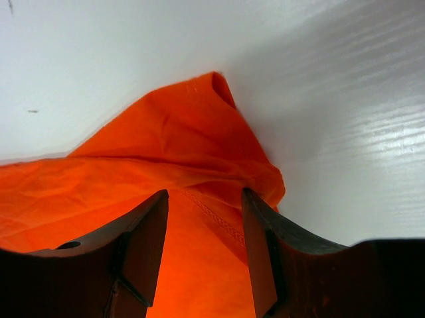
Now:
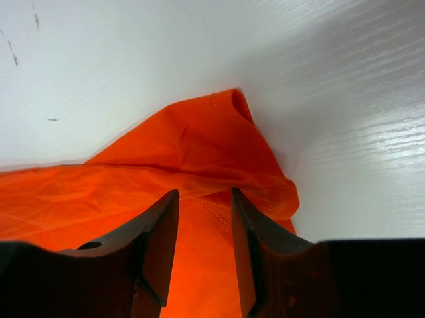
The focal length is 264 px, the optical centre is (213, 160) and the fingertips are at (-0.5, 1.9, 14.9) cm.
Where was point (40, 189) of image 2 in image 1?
[24, 184]
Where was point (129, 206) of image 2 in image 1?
[114, 199]
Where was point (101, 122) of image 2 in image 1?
[82, 113]
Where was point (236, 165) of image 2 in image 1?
[220, 153]
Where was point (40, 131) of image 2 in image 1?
[21, 124]
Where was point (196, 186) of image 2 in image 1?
[180, 176]
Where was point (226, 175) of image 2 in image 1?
[211, 165]
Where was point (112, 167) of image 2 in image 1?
[94, 159]
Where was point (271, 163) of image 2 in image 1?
[256, 150]
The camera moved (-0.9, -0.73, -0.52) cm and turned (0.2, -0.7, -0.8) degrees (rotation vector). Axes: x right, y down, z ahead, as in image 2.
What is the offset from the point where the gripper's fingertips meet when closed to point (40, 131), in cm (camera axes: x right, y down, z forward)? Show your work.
Same point in image 1: (21, 124)
Lens distortion: small
With the camera's turn undone = (21, 124) rotated by (-0.2, 0.7, 0.8) degrees = (26, 123)
Disparity in x = 26 - 40 = -14 px
Pixels from centre = 26 - 213 = -187 px
Depth = (focal length · move right - pixels from centre · move ahead) / disparity = (264 · (-0.9) - (-187) · (-0.52)) / (-14) = (-237.6 - 97.24) / (-14) = -334.84 / (-14) = 23.9 cm
Right of the camera ≈ -16.0 cm
Down from the camera ≈ -2.7 cm
Offset = (right, down, depth) - fingertips = (-16.0, -2.7, 23.9) - (-0.5, 1.9, 14.9) = (-15.5, -4.6, 9.0) cm
Would the fingertips close on that exact spot? no
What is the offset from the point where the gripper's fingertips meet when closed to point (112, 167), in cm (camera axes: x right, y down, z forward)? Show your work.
Same point in image 1: (94, 159)
Lens distortion: small
With the camera's turn undone = (94, 159) rotated by (-0.2, 0.7, 0.8) degrees = (98, 158)
Disparity in x = 98 - 112 = -14 px
Pixels from centre = 98 - 213 = -115 px
Depth = (focal length · move right - pixels from centre · move ahead) / disparity = (264 · (-0.9) - (-115) · (-0.52)) / (-14) = (-237.6 - 59.8) / (-14) = -297.4 / (-14) = 21.2 cm
Right of the camera = (x - centre x) · depth / focal length = (112 - 213) · 21.2 / 264 = -8.1 cm
Down from the camera = (y - centre y) · depth / focal length = (167 - 160) · 21.2 / 264 = 0.6 cm
Offset = (right, down, depth) - fingertips = (-8.1, 0.6, 21.2) - (-0.5, 1.9, 14.9) = (-7.6, -1.3, 6.3) cm
Would the fingertips close on that exact spot? no
